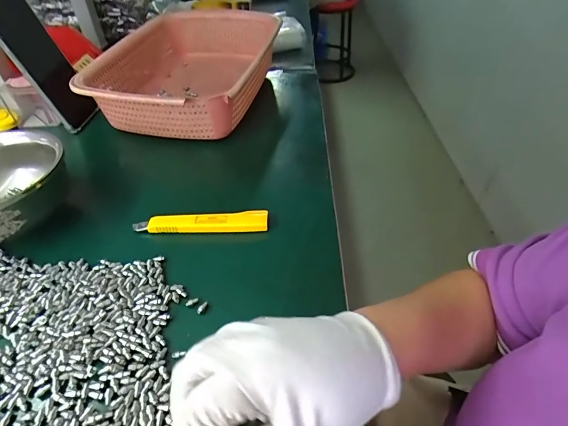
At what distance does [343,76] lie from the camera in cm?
241.1

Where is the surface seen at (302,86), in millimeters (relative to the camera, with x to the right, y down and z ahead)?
(29, -200, 569)

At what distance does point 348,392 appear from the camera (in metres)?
0.177

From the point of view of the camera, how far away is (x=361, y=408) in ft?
0.592

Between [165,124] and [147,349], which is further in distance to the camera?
[165,124]

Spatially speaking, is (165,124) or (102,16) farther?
(102,16)

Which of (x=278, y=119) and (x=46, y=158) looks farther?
(x=278, y=119)

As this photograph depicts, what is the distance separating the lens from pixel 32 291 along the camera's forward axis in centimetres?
29.4

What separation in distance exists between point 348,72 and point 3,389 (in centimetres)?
247.1

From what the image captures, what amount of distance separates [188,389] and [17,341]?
172 mm

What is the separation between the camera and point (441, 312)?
0.902 ft

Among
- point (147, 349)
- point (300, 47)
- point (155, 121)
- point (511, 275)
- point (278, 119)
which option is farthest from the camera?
point (300, 47)

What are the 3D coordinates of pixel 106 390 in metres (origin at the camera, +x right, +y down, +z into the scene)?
(-0.116, 0.116, 0.236)

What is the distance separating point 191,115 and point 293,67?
0.282 meters

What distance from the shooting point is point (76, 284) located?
29.9 cm

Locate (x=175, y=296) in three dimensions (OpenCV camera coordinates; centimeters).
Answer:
(-8.7, 6.7, 28.8)

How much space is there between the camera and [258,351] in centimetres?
17.5

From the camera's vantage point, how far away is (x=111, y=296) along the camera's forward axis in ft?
0.938

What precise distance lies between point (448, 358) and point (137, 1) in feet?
2.606

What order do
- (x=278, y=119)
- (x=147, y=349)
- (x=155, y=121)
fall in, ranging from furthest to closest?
1. (x=278, y=119)
2. (x=155, y=121)
3. (x=147, y=349)

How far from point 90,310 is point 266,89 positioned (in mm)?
416

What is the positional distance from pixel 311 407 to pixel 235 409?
3.6cm

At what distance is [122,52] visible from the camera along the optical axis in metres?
0.549
